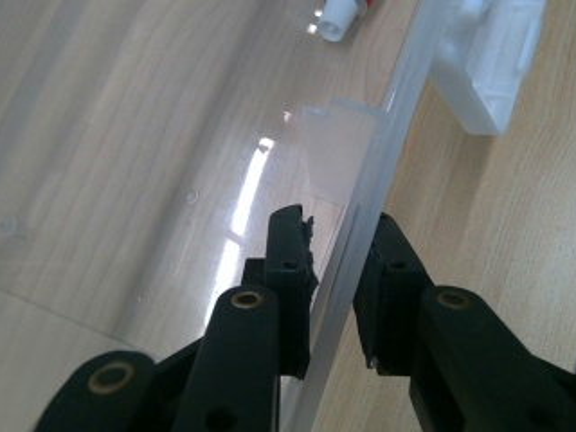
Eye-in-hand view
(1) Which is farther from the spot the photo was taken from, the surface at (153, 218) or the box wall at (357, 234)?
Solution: surface at (153, 218)
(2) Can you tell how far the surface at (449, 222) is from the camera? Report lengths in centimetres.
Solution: 17.3
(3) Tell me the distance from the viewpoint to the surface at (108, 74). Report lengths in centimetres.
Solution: 19.7
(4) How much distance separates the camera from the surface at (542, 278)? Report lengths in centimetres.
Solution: 16.7
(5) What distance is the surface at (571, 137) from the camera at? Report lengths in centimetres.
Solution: 17.6
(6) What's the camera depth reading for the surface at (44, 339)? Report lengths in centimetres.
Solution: 17.6
